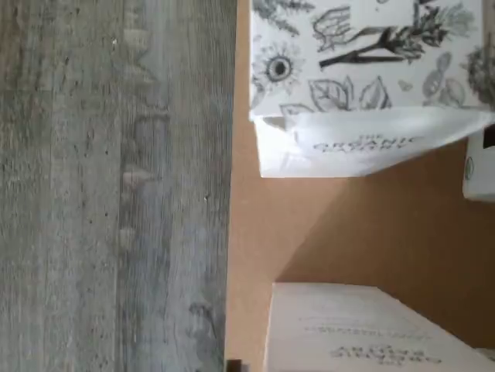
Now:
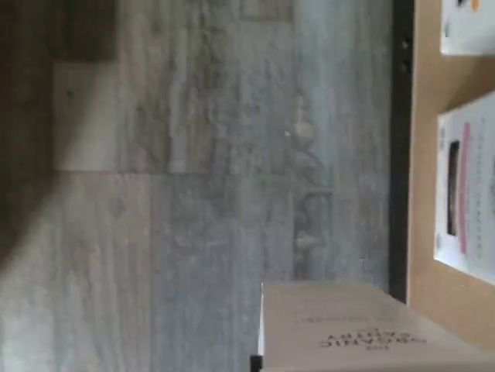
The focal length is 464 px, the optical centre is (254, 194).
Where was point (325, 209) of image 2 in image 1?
[160, 136]
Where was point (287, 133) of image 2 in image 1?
[114, 41]
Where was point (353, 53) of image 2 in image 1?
out of view
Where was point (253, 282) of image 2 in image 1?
[66, 228]
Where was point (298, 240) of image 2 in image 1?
[126, 175]
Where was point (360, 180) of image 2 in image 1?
[204, 99]
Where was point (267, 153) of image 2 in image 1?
[89, 64]
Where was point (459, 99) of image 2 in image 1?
out of view
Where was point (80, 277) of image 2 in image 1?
out of view
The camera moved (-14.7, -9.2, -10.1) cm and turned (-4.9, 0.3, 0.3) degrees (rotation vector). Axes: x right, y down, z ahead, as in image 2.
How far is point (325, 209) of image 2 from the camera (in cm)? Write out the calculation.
In image 1: (160, 136)
Lens distortion: small
Corrected for the turn = (160, 136) rotated by (4.9, -0.3, -0.3) degrees = (156, 96)
Parallax in x = 156 - 325 = -169 px
Pixels from centre = 156 - 254 = -98 px
Depth = (focal length * move right - pixels from centre * move ahead) / parallax = (464 * (-14.7) - (-98) * (-10.1)) / (-169) = (-6820.8 - 989.8) / (-169) = -7810.6 / (-169) = 46.2 cm
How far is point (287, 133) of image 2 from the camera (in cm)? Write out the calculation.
In image 1: (114, 41)
Lens distortion: small
Corrected for the turn = (114, 41) rotated by (4.9, -0.3, -0.3) degrees = (106, -4)
Parallax in x = 106 - 287 = -181 px
Pixels from centre = 106 - 254 = -148 px
Depth = (focal length * move right - pixels from centre * move ahead) / parallax = (464 * (-14.7) - (-148) * (-10.1)) / (-181) = (-6820.8 - 1494.8) / (-181) = -8315.6 / (-181) = 45.9 cm
